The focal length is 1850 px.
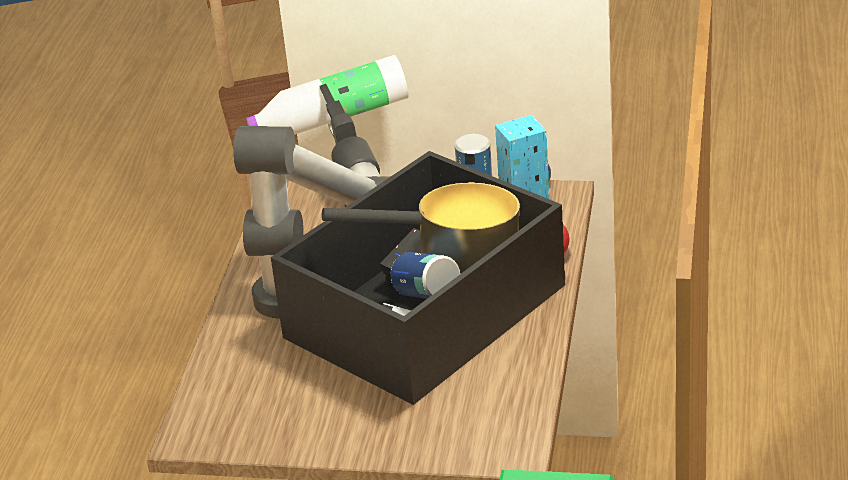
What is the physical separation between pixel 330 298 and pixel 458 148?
0.516 meters

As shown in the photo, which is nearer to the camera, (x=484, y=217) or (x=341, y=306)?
(x=341, y=306)

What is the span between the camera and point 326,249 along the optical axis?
10.333ft

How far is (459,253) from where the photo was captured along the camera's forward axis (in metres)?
3.067

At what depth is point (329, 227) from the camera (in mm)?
3135

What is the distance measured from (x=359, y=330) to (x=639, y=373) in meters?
1.538

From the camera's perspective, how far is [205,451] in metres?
2.932

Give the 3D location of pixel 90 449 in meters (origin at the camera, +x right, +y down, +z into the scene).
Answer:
(-0.779, 0.490, 4.313)

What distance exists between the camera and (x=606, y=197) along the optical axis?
3.832 m

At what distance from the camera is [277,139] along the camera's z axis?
305.0 centimetres

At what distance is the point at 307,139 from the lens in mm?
3869

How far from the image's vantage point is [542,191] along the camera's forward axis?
3.325 meters

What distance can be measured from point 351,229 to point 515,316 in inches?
12.65

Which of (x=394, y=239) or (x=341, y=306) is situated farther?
(x=394, y=239)

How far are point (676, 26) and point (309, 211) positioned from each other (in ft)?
8.430

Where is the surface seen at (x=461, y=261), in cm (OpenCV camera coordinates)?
(6.2, 3.6, 307.4)

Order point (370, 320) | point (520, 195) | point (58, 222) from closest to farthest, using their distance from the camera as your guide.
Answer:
point (370, 320) → point (520, 195) → point (58, 222)
